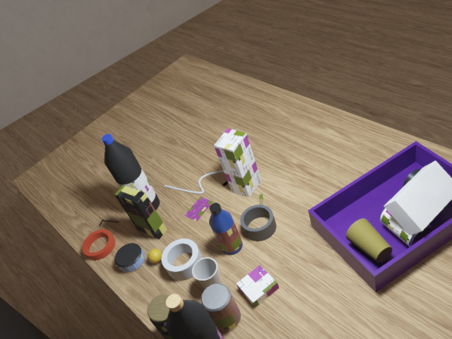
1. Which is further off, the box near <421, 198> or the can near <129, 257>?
can
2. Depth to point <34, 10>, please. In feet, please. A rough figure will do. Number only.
12
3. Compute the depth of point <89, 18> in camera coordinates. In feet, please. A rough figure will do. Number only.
13
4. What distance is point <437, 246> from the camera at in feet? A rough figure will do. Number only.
4
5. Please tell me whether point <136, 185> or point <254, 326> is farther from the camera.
point <136, 185>
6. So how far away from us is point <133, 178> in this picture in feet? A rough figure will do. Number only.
5
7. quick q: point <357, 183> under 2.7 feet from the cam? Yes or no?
no
